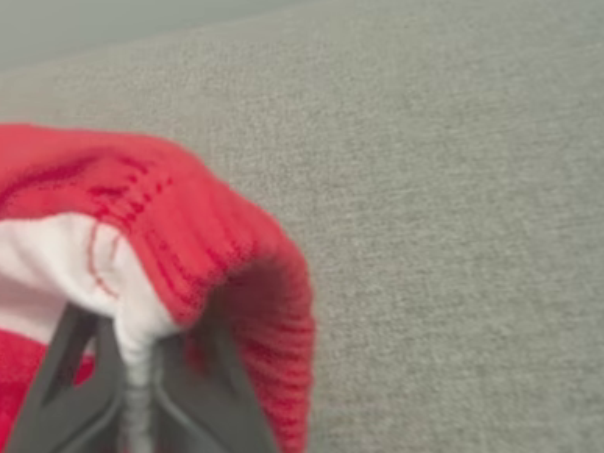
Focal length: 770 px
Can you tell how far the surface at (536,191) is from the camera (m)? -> 0.188 meters
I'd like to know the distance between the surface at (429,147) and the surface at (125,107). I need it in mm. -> 102 millimeters
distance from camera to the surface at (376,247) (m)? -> 0.182 meters
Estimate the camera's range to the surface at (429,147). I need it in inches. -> 8.1 inches
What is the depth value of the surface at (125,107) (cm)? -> 24.9 centimeters
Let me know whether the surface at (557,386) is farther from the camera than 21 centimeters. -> No
